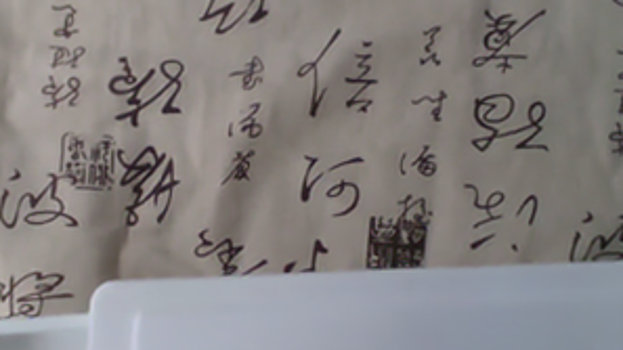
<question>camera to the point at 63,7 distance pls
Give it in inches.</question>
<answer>20.1</answer>
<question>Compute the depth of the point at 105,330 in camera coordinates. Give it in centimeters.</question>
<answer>30.0</answer>
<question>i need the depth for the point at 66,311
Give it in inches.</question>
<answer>18.8</answer>
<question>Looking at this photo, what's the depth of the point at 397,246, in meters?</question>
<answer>0.505</answer>
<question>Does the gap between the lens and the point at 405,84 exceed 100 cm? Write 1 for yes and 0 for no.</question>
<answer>0</answer>
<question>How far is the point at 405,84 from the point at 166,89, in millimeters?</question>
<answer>129</answer>
